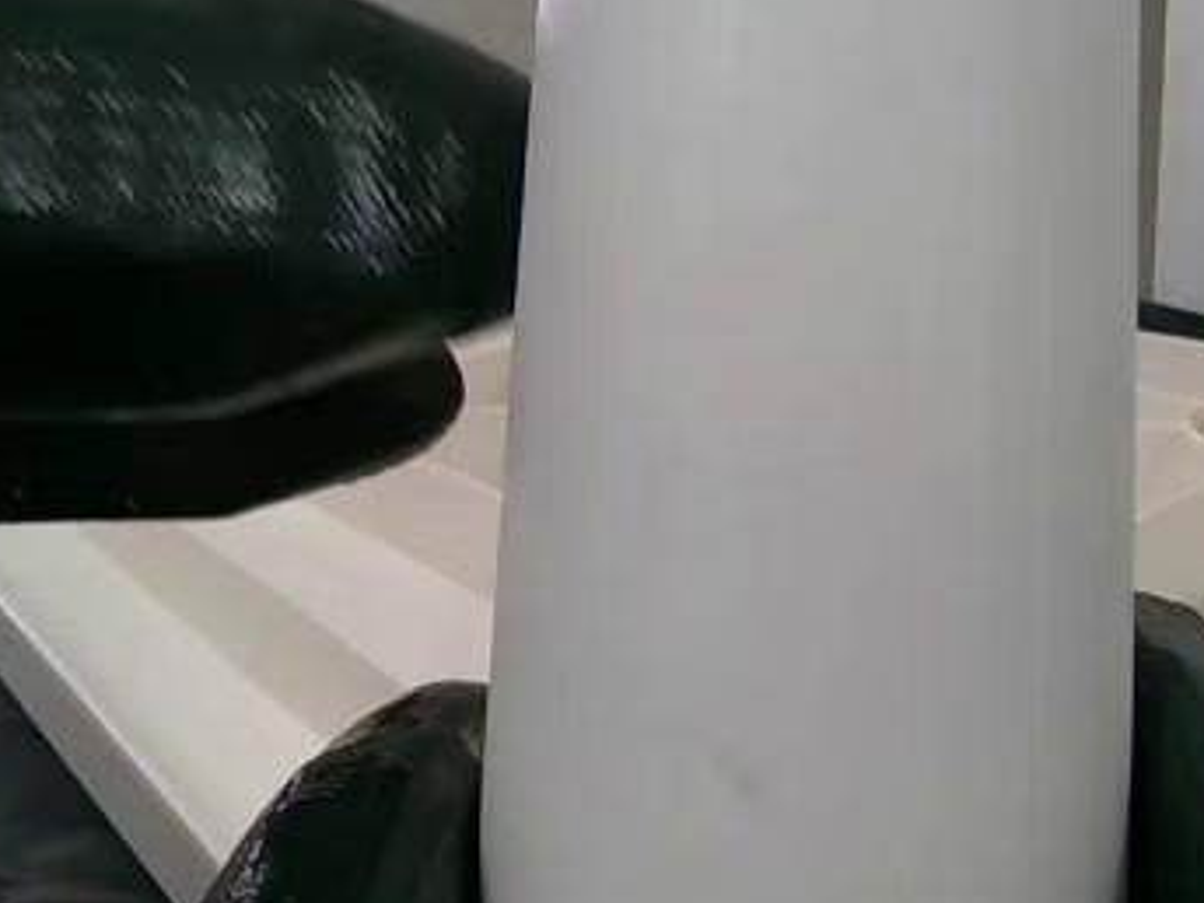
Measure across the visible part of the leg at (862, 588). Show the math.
True size ≈ 3.3 cm
Edges: (498, 583), (1128, 592)
Size in the image = sqrt((1128 - 498)^2 + (592 - 583)^2) = 630 px
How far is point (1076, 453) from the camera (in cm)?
7.1
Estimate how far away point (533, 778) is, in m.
0.07
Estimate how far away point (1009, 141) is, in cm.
7.1
